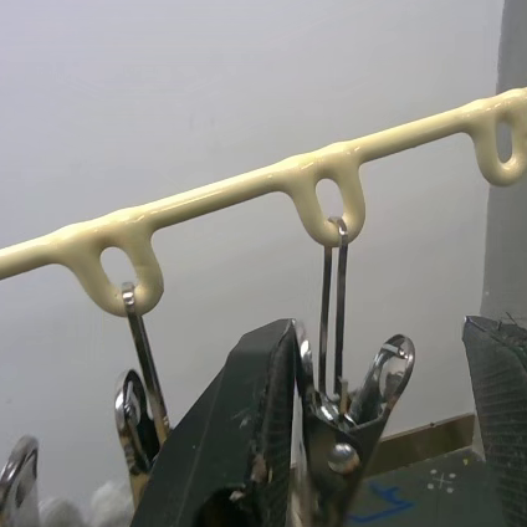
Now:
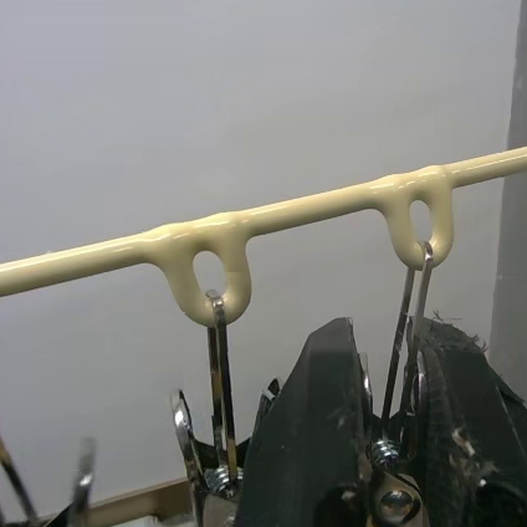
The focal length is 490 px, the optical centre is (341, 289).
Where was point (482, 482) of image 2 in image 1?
on the gripper
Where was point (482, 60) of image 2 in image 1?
[464, 74]
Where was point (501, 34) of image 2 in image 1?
[482, 48]
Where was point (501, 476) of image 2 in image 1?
on the gripper
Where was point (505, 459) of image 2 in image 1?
on the gripper
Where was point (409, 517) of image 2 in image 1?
on the gripper
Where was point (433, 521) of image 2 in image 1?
on the gripper
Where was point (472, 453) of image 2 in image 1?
on the gripper
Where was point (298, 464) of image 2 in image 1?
on the gripper
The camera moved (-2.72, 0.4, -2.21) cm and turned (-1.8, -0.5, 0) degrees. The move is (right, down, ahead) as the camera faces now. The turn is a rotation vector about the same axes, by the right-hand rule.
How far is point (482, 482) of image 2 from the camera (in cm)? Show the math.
Same point in image 1: it moves with the camera, so can't triangulate
Depth ≈ 6.0 cm
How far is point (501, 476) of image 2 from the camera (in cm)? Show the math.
Same point in image 1: it moves with the camera, so can't triangulate
Depth ≈ 6.0 cm
